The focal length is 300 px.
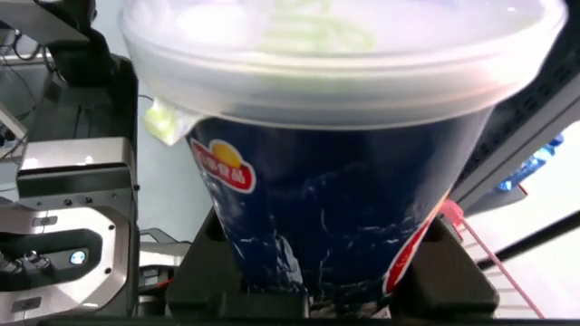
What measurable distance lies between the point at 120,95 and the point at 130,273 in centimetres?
29.1

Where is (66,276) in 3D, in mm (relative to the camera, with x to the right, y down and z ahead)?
(-270, 140, 361)

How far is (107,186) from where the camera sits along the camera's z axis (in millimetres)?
423

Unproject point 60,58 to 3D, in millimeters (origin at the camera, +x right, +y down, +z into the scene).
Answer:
(-341, -155, 443)

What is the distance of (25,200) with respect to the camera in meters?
0.39

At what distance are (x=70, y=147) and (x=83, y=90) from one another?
11.2cm

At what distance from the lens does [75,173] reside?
0.40 meters

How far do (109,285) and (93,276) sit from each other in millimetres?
23

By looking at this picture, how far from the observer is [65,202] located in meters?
0.40

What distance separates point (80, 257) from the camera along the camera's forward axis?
1.239 feet

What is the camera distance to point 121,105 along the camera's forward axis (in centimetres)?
48.7

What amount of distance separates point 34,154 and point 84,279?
0.616 feet

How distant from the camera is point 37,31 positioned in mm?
403

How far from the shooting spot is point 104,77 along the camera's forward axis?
48.5cm

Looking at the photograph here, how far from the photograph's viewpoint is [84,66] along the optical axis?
459mm

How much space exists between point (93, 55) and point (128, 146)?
0.15 m

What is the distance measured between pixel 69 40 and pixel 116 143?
0.16 m

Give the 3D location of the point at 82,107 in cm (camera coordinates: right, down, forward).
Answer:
(-32.5, -8.6, 46.7)
